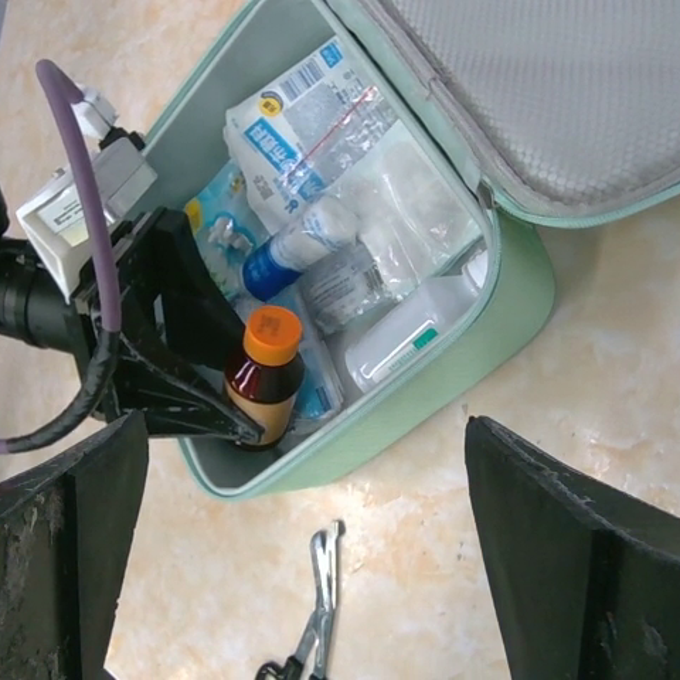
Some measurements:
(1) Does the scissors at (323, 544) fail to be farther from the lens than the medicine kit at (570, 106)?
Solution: No.
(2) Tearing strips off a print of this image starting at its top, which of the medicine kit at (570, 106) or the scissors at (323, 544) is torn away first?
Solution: The medicine kit.
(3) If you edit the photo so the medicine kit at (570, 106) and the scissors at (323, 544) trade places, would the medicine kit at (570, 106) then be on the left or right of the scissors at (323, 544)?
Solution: Left.
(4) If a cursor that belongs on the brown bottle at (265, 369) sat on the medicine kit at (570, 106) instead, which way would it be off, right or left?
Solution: Right.
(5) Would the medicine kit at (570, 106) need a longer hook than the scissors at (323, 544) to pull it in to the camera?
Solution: No.
